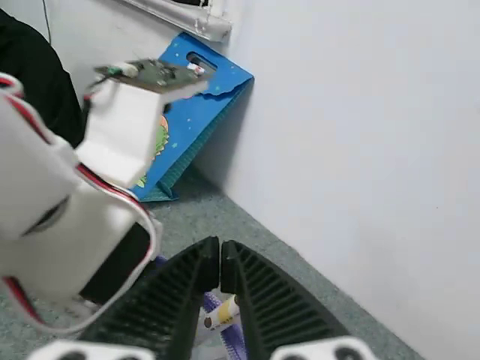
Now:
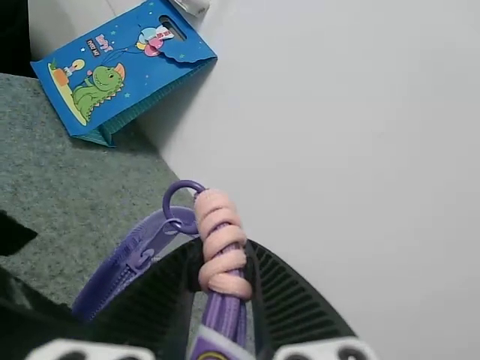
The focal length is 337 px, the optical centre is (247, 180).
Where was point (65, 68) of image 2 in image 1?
hidden
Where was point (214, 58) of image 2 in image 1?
[251, 79]
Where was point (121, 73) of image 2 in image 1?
[164, 124]
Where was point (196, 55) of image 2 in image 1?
[232, 82]
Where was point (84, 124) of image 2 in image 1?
[142, 186]
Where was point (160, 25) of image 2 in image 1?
[189, 63]
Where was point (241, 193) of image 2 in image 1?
[318, 214]
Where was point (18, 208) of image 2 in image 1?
hidden
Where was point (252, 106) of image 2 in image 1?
[304, 116]
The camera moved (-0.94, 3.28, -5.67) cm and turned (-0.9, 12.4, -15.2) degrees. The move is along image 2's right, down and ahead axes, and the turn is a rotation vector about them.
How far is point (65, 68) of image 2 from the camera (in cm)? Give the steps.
In image 1: hidden, so can't triangulate
Depth ≈ 60.0 cm
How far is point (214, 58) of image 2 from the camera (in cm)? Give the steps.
In image 1: (251, 79)
Lens distortion: small
Corrected for the turn = (251, 79) rotated by (0.9, -12.4, 15.2) degrees = (206, 67)
Parallax in y = 67 − 58 = 9 px, too small to triangulate
Depth ≈ 59.9 cm
